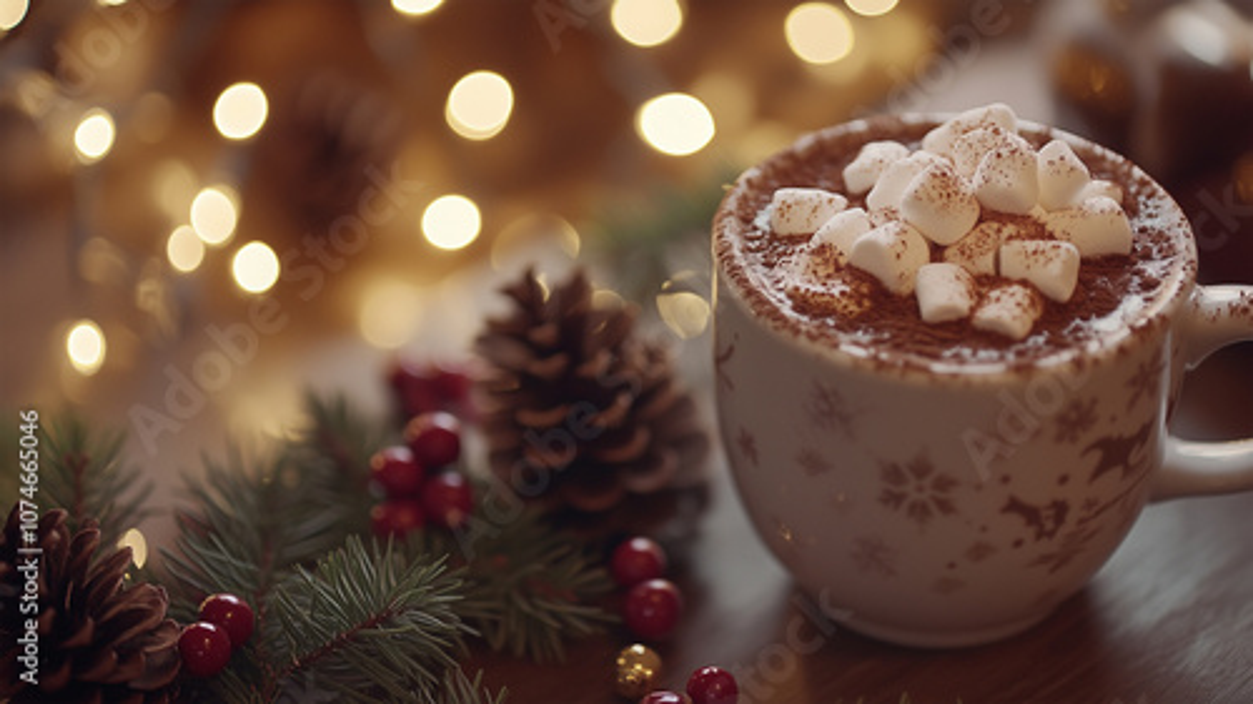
the hot chocolate major axis length: 9 cm.
real distance the green evergreen sprig at pixel x=367, y=627 to the marshmallow at pixel x=1093, y=226: 16 cm.
the green evergreen sprig at pixel x=367, y=627 physical width: 4 cm.
the pine cone at pixel x=582, y=402 width estimate: 4 cm.
